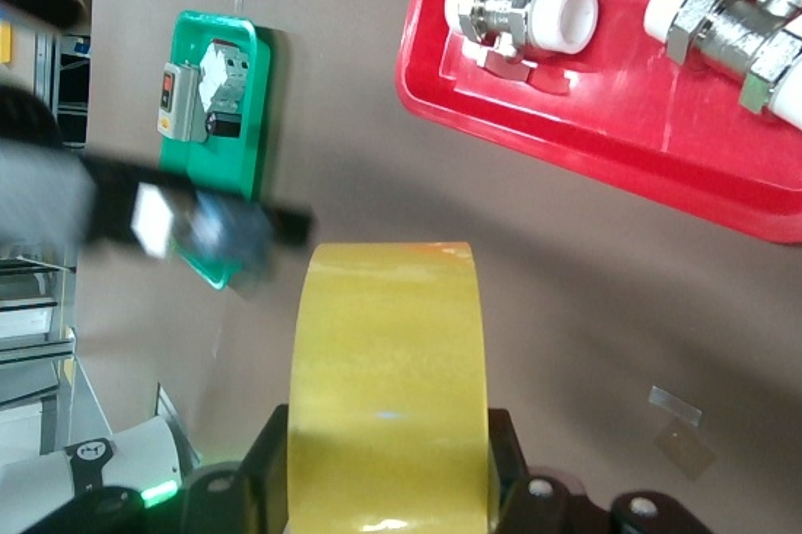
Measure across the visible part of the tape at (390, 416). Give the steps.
Real size: about 4.7 cm
Edges: (290, 412), (486, 412)
Size in pixels = 486 - 290 = 196 px
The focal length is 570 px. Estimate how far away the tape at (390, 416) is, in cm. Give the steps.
Distance from the camera = focal length * real size / size in pixels = 570 * 4.7 / 196 = 13.7 cm
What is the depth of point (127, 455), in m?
0.846
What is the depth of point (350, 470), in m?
0.131
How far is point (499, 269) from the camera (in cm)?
42.4
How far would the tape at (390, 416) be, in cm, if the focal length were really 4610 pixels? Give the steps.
Distance from the camera = focal length * real size / size in pixels = 4610 * 4.7 / 196 = 110.5 cm
